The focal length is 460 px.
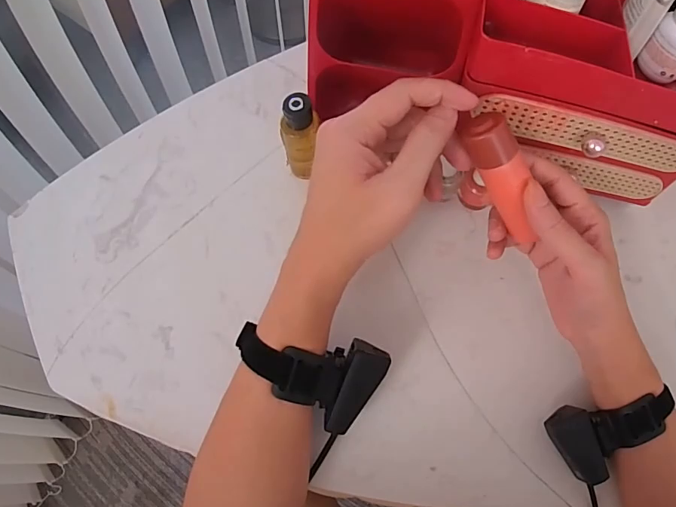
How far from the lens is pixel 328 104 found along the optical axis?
0.380m

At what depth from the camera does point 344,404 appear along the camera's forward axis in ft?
1.051

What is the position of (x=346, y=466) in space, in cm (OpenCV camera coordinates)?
(-0.1, 17.0, 34.4)

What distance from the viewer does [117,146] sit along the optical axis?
1.463ft

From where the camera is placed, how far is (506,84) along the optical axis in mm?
288

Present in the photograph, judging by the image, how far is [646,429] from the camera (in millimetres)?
271

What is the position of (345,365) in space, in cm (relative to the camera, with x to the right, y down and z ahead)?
(0.3, 7.8, 31.8)

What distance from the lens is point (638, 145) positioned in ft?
0.963

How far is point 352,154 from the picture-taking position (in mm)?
263

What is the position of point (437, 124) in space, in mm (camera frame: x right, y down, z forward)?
(57, -76, 262)

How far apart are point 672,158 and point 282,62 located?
0.396m

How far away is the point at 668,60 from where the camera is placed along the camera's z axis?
0.257 meters

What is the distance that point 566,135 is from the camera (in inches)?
12.28
